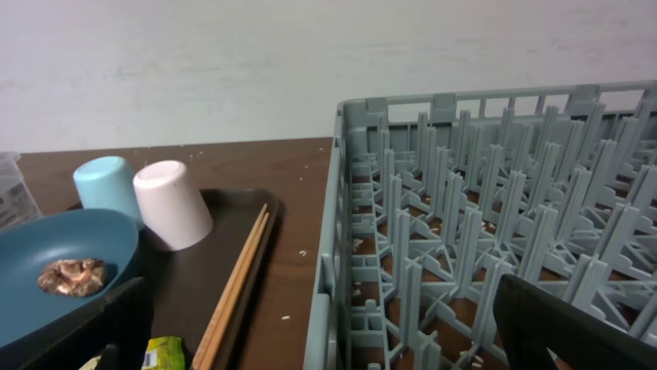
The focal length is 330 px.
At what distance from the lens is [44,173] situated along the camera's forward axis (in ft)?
1.953

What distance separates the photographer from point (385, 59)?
0.536 m

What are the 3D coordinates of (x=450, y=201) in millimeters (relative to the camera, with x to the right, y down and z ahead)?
(113, 17, 303)

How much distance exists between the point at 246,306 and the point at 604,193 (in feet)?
1.318

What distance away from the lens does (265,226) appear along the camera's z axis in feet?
1.286

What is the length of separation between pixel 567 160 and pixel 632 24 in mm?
269

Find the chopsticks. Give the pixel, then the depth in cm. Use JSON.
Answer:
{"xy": [236, 288], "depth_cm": 31.3}

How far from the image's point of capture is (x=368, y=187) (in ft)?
1.431

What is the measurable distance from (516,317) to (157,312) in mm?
311

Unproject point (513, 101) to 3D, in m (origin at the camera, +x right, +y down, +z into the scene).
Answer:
(0.247, -0.108, 0.434)

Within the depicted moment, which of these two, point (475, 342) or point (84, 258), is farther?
point (84, 258)

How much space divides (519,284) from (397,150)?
16.33 inches

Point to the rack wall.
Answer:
[339,256]

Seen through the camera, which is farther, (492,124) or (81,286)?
(492,124)

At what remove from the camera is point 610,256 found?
0.247 metres

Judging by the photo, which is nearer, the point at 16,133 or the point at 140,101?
the point at 140,101

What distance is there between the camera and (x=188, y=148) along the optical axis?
0.629 meters

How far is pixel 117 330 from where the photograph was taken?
74mm

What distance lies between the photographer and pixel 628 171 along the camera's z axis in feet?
1.310
